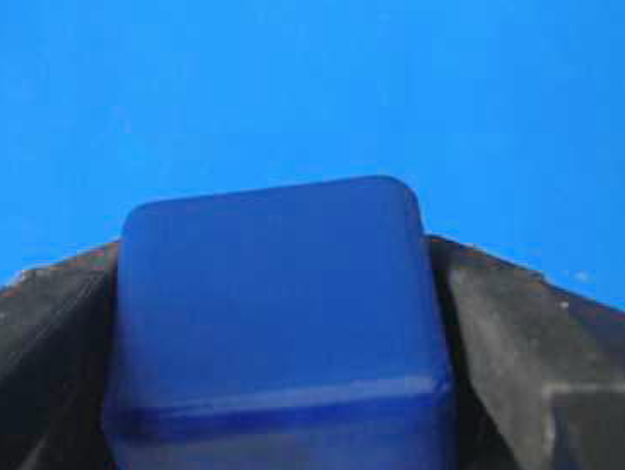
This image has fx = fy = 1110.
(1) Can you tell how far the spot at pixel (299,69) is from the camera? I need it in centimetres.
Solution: roughly 42.8 cm
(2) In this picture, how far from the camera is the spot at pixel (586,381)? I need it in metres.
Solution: roughly 0.098 m
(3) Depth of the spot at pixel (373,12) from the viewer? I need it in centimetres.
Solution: roughly 43.7 cm
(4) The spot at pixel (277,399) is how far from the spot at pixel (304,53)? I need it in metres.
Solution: roughly 0.323 m
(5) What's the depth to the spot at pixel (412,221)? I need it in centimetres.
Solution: roughly 13.7 cm
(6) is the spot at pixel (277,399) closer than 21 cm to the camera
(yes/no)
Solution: yes
